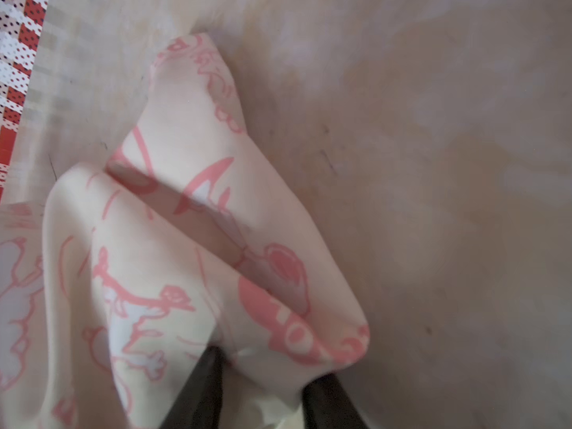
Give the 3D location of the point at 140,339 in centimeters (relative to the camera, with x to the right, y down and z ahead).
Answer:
(-4.9, 3.9, 8.3)

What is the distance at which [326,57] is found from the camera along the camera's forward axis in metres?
0.092

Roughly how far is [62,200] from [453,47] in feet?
0.493

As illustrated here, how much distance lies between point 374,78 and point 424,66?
0.50 inches

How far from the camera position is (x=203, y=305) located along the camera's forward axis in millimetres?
78

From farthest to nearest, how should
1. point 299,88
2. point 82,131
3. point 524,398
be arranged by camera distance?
point 82,131
point 299,88
point 524,398

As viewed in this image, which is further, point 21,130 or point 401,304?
point 21,130

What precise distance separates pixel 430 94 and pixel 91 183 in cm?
12.3

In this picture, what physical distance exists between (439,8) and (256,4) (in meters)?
0.068

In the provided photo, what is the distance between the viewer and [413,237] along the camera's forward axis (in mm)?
78

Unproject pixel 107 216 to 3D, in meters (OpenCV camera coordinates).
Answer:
(-0.068, 0.001, 0.093)

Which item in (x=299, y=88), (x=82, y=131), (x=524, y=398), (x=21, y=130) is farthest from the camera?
(x=21, y=130)

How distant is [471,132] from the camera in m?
0.071

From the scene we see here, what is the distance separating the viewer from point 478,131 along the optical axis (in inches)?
2.78

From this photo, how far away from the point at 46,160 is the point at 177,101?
237 millimetres

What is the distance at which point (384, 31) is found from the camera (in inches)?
3.25

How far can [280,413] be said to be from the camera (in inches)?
3.13

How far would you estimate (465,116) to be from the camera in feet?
0.236

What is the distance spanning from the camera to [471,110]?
0.234 ft

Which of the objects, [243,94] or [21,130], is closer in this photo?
[243,94]

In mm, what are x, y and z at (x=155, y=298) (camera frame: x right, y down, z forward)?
(-43, 26, 82)

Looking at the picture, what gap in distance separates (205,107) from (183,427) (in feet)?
0.302

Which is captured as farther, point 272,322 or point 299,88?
point 299,88
